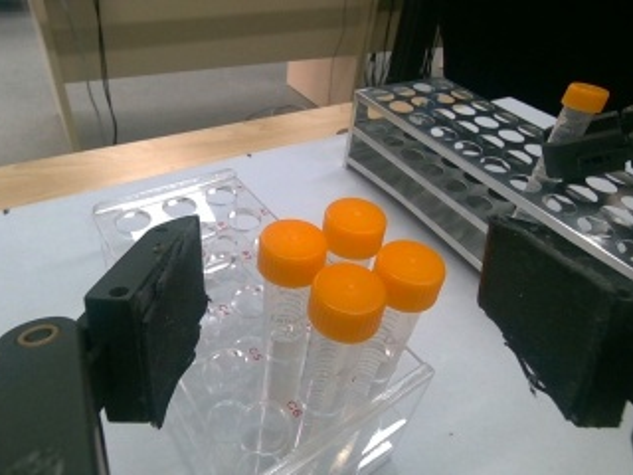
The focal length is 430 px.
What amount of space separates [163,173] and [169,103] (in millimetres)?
1879

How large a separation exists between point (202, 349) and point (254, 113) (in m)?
2.053

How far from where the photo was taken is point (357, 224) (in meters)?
0.138

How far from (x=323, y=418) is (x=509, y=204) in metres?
0.206

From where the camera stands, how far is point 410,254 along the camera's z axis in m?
0.130

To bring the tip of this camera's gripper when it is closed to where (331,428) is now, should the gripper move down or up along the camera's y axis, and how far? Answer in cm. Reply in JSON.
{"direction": "down", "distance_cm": 5.9}

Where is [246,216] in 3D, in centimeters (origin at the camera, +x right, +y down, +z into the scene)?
(-3.6, -1.1, 21.9)

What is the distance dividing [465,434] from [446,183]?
16.8cm

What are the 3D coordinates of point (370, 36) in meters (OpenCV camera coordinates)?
(0.213, -0.794, 1.703)

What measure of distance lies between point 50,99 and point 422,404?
93.40 inches

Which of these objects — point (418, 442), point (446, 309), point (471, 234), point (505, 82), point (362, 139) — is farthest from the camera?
point (505, 82)

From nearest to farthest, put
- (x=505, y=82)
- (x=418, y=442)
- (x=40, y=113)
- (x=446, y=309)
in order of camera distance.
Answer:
(x=418, y=442) → (x=446, y=309) → (x=505, y=82) → (x=40, y=113)

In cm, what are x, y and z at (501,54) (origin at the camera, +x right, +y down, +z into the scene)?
(53.8, -53.4, 126.8)

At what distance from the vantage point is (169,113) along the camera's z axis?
199.2cm

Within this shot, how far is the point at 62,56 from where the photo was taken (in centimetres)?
126.8

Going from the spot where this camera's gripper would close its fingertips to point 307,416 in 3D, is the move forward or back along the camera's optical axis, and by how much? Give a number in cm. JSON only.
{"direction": "forward", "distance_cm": 3.0}

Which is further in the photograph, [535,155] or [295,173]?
[295,173]

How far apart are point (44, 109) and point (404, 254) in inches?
90.74

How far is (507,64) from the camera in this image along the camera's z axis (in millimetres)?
1261

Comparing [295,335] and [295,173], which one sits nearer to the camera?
[295,335]

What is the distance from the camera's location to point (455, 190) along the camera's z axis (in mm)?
306

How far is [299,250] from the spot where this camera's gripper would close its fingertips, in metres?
0.018

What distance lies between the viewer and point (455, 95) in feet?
1.212

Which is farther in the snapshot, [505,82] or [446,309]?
[505,82]

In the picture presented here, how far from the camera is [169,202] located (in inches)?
8.64

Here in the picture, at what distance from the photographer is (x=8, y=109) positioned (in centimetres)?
190.2

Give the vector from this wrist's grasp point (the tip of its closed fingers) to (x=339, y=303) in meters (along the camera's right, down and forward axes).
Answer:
(0.001, 0.015, 0.000)
